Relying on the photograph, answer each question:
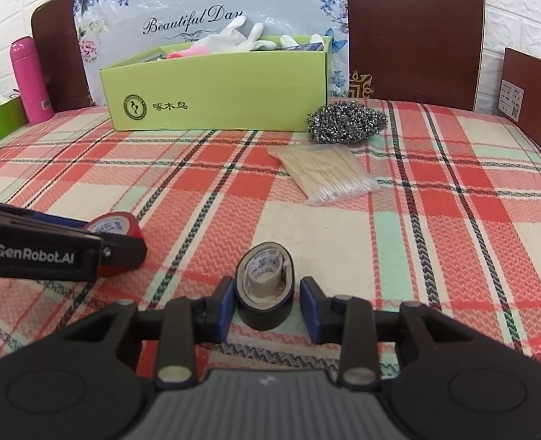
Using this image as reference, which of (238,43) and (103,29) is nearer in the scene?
(238,43)

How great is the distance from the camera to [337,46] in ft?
1.304

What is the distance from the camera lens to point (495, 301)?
0.150 meters

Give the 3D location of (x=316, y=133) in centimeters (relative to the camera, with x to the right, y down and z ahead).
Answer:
(4.5, -8.2, 29.3)

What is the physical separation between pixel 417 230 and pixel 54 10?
28.51 inches

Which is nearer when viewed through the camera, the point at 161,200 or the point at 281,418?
the point at 281,418

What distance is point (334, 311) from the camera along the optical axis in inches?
3.94

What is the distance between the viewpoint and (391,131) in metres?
0.323

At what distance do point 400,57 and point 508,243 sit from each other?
324 mm

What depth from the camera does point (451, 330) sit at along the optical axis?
0.241ft

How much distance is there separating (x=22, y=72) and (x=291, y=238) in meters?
0.647

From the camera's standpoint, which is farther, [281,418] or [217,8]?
[217,8]

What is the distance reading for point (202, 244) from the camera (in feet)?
0.666

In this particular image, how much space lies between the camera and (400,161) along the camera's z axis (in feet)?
0.913

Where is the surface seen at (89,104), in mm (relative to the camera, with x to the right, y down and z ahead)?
(-372, -233, 537)

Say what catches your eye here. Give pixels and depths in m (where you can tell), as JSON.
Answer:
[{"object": "pink bottle", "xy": [28, 81], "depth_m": 0.457}, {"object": "red roll", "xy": [119, 229]}, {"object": "black tape roll", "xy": [264, 291], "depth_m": 0.139}]

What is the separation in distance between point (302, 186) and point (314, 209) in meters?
0.026

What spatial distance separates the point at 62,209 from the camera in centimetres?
24.5
